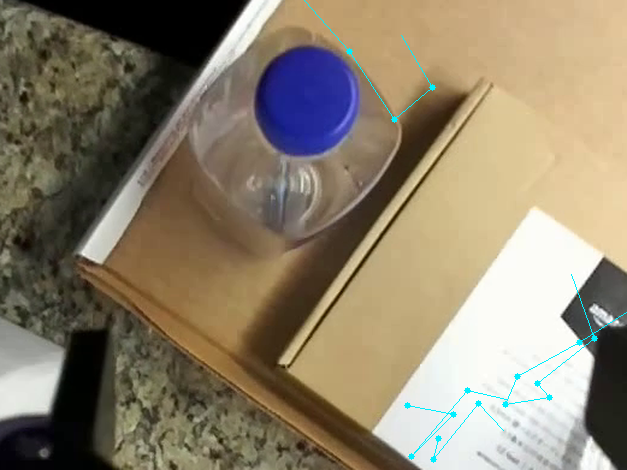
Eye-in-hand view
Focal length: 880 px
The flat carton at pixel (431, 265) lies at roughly 41.3 centimeters from the camera.
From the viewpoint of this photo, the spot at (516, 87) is 45.1 centimeters away.
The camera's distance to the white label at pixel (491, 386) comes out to 41.1 centimeters.
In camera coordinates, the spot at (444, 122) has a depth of 44.6 centimeters.
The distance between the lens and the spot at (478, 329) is 41.3 centimeters.
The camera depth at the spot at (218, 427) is 42.6 centimeters.
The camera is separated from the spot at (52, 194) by 42.7 centimeters.
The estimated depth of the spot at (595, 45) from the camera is 45.7 centimeters.
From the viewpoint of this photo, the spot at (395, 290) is 41.0 centimeters away.
